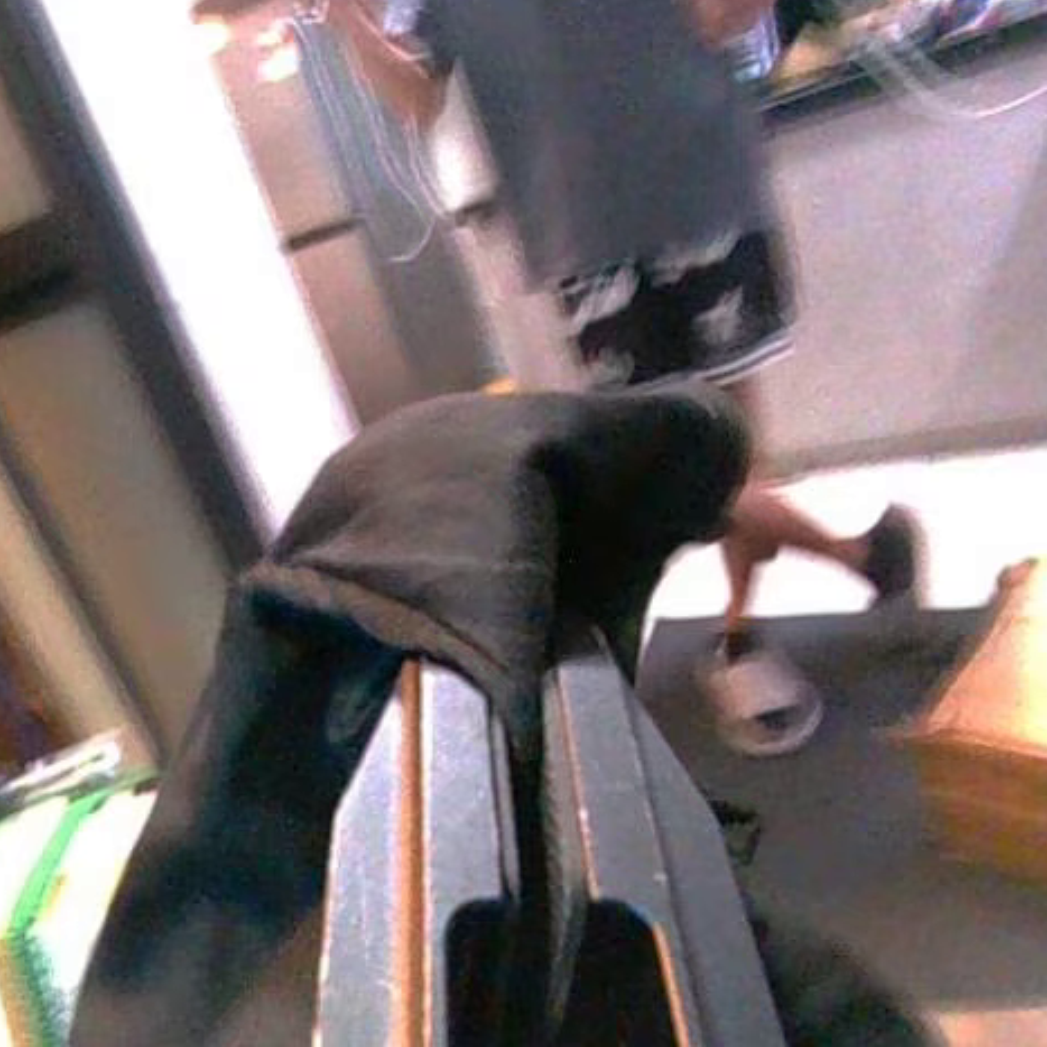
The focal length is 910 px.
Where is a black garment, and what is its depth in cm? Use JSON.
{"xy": [478, 521], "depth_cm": 9.8}
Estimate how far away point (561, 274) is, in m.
1.006
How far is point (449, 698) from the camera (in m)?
0.080
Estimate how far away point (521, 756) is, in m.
0.077
